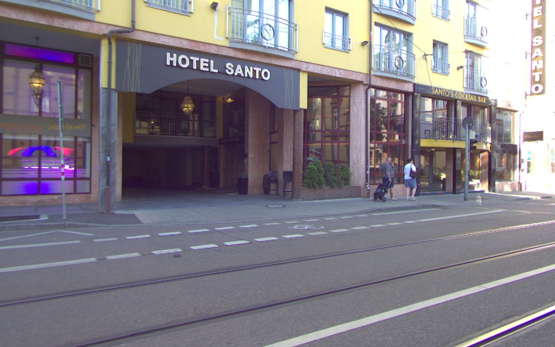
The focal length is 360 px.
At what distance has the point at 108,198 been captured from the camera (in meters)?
10.5

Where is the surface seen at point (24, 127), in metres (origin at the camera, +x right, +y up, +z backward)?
(-8.29, 1.46, -11.59)

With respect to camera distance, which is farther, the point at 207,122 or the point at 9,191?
the point at 207,122

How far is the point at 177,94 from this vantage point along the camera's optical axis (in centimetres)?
1838

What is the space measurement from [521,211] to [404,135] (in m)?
6.32

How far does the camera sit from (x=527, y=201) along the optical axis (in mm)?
17372

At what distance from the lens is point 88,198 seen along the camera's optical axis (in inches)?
500

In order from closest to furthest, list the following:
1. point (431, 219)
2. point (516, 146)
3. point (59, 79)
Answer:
point (431, 219)
point (59, 79)
point (516, 146)

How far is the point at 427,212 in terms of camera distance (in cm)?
1306

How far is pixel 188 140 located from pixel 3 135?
325 inches

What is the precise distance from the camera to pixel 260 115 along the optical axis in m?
17.6

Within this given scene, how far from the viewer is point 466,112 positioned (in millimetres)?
21060

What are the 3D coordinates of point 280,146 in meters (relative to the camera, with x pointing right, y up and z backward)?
(0.12, 1.21, -16.70)

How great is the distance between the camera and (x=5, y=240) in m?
8.12

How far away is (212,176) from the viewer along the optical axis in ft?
65.8

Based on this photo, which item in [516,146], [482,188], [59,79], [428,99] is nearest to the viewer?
[59,79]

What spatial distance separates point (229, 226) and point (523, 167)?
2253cm

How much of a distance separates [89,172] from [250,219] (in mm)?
6243

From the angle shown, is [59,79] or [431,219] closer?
[431,219]

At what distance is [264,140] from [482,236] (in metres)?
11.1

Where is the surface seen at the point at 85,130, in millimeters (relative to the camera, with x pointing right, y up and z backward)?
(-6808, 1453, -12582)

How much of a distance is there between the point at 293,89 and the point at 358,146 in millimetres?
4106

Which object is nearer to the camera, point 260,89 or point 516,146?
point 260,89
